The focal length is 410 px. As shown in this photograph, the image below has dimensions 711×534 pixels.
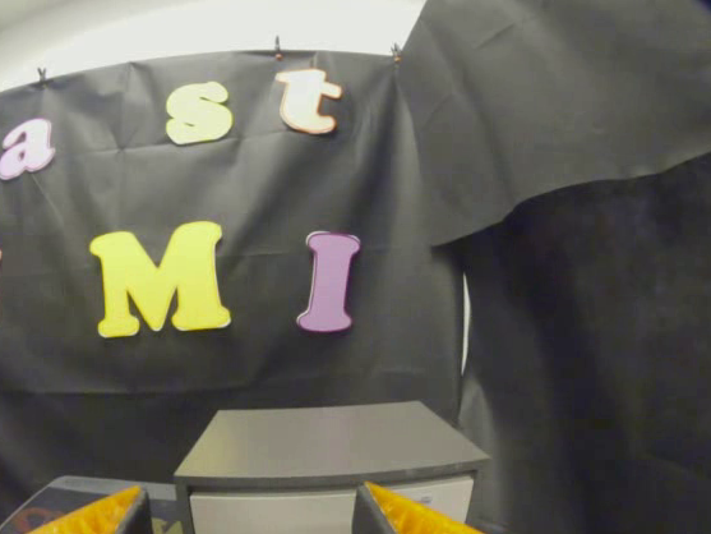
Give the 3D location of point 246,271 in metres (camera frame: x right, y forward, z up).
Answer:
(-0.275, 1.027, -0.010)

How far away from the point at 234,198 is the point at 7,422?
101.0 cm

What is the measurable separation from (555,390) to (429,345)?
1.300ft

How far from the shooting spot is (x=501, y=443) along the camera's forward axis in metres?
0.888

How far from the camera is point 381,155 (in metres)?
1.180

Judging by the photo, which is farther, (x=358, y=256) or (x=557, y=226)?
(x=358, y=256)

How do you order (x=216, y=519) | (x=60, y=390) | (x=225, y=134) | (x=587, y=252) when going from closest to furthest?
1. (x=216, y=519)
2. (x=587, y=252)
3. (x=60, y=390)
4. (x=225, y=134)

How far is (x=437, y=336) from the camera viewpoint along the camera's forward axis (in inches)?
42.00

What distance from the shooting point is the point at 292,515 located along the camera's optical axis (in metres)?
0.382

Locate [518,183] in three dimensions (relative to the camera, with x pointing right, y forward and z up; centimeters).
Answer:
(30.8, 70.7, 18.5)

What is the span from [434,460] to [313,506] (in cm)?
15.7

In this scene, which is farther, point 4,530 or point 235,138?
point 235,138

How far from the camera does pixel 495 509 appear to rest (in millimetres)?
842

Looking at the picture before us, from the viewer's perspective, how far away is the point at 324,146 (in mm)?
1156

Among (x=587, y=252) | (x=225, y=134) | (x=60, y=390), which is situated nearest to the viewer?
(x=587, y=252)

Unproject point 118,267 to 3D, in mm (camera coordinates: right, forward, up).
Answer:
(-610, 945, 16)

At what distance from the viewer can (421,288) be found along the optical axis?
1091 mm

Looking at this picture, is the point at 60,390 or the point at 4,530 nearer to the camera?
the point at 4,530

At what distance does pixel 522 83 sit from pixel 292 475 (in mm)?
791

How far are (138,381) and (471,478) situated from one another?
86.5 centimetres

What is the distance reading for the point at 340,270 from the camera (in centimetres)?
108.4

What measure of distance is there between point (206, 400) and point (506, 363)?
2.497 feet

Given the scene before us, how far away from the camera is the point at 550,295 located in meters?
0.770
